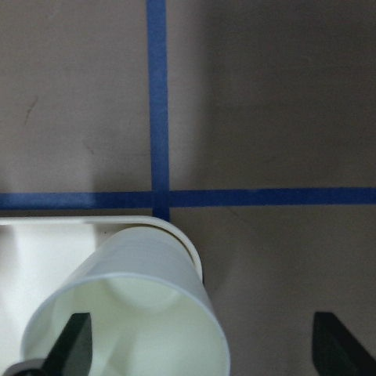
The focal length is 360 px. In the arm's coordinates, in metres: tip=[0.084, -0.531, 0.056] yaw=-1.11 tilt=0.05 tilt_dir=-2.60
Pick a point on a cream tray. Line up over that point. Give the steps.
Cream tray: pixel (42, 236)
Going straight down, the gripper lands at: (199, 277)
Offset right in the picture ≈ -0.089 m
Offset up in the picture ≈ 0.025 m
Picture right, in the arm's axes = (cos(yaw), sin(yaw)) = (cos(-1.11), sin(-1.11)) = (0.445, -0.896)
Picture up, in the arm's axes = (-sin(yaw), cos(yaw)) = (0.896, 0.445)
Move = offset right × picture right + offset up × picture up = -0.089 × (0.445, -0.896) + 0.025 × (0.896, 0.445) = (-0.017, 0.091) m
Goal = tip + move = (0.084, -0.531) + (-0.017, 0.091) = (0.067, -0.440) m
Distance to move = √((-0.017)² + 0.091²) = 0.093 m
Already lined up (within 0.02 m)? 0.093 ≥ 0.02, so no
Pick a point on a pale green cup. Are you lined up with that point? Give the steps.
Pale green cup: pixel (136, 314)
Going straight down, the gripper lands at: (199, 277)
Offset right in the picture ≈ -0.037 m
Offset up in the picture ≈ -0.026 m
Picture right, in the arm's axes = (cos(yaw), sin(yaw)) = (cos(-1.11), sin(-1.11)) = (0.445, -0.896)
Picture up, in the arm's axes = (-sin(yaw), cos(yaw)) = (0.896, 0.445)
Move = offset right × picture right + offset up × picture up = -0.037 × (0.445, -0.896) + (-0.026) × (0.896, 0.445) = (-0.040, 0.022) m
Goal = tip + move = (0.084, -0.531) + (-0.040, 0.022) = (0.044, -0.509) m
Distance to move = √((-0.040)² + 0.022²) = 0.046 m
Lined up (within 0.02 m)? 0.046 ≥ 0.02, so no
